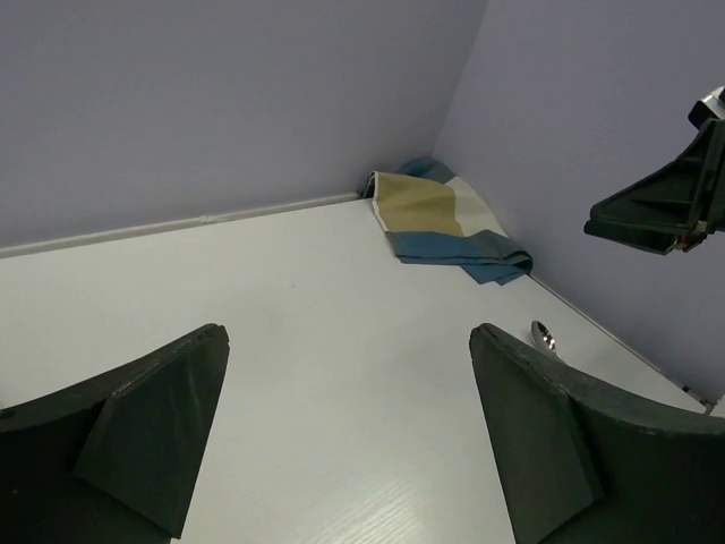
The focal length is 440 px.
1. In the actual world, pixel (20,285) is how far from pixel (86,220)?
142 mm
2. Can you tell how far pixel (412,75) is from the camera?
872 mm
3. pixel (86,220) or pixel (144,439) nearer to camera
pixel (144,439)
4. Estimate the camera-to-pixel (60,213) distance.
628 mm
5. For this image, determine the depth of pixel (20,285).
552 mm
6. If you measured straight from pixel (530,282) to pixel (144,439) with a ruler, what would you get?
848 mm
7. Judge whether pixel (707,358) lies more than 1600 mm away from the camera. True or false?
false
